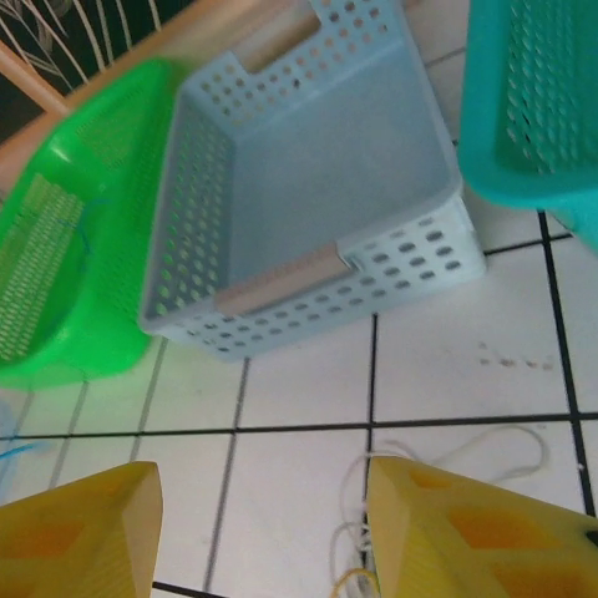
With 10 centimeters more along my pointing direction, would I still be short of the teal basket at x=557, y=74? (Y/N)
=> Y
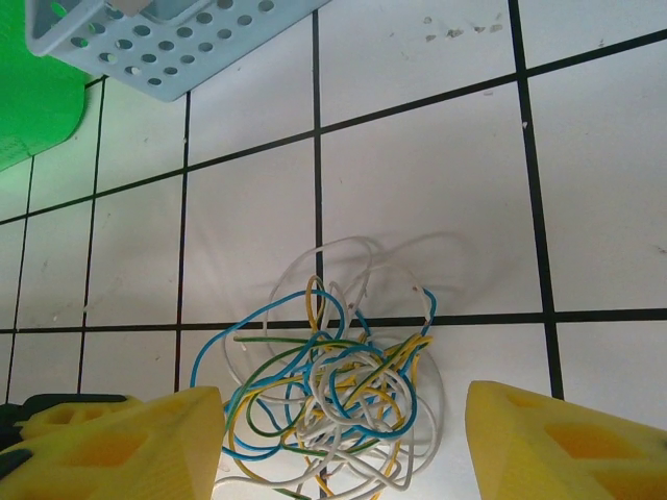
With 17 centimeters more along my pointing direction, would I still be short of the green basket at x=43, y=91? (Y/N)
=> Y
